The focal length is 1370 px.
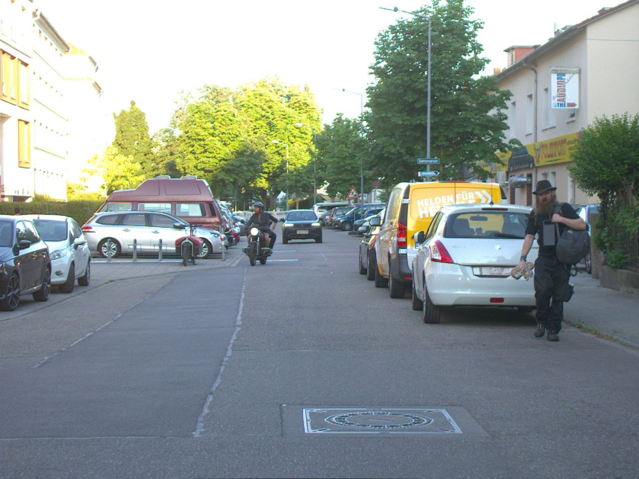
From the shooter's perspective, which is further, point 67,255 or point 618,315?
point 67,255

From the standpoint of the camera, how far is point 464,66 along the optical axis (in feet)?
175

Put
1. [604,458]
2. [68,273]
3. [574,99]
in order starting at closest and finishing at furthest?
[604,458], [68,273], [574,99]

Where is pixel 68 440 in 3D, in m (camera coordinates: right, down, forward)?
(-1.53, 1.22, 8.33)

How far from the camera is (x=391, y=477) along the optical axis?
24.5ft

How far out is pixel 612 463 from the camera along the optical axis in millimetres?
7863

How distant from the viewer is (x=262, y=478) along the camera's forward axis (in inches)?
289

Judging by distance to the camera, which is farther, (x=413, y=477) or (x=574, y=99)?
(x=574, y=99)

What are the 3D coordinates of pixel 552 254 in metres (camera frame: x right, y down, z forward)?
(2.51, 0.16, 14.73)

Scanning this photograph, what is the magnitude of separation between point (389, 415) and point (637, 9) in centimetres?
4191

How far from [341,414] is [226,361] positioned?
3206 mm

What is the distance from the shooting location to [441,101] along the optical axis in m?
51.2

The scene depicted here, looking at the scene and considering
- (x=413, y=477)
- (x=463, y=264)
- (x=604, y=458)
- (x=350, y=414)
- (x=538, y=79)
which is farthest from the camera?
(x=538, y=79)

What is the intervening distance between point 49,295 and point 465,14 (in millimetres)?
32086

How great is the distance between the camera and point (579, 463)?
25.6ft

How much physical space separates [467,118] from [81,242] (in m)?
27.5

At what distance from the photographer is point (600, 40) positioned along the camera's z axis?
1925 inches

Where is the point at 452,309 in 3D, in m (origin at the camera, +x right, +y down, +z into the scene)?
(1.61, 0.84, 16.64)

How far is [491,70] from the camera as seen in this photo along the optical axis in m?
53.5

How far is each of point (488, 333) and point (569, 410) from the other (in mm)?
6069

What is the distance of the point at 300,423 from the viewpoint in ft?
29.7

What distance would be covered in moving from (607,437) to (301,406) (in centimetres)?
224

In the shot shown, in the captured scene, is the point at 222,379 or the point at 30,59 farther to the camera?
the point at 30,59
